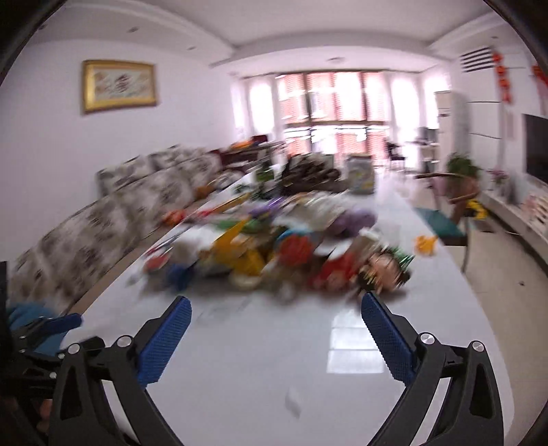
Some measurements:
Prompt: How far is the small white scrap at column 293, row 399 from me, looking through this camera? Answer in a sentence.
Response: From the lens, the small white scrap at column 293, row 399 is about 19 centimetres away.

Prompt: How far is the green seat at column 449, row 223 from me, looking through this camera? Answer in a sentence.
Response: From the lens, the green seat at column 449, row 223 is about 106 centimetres away.

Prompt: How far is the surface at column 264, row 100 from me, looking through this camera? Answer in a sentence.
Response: From the lens, the surface at column 264, row 100 is about 391 centimetres away.

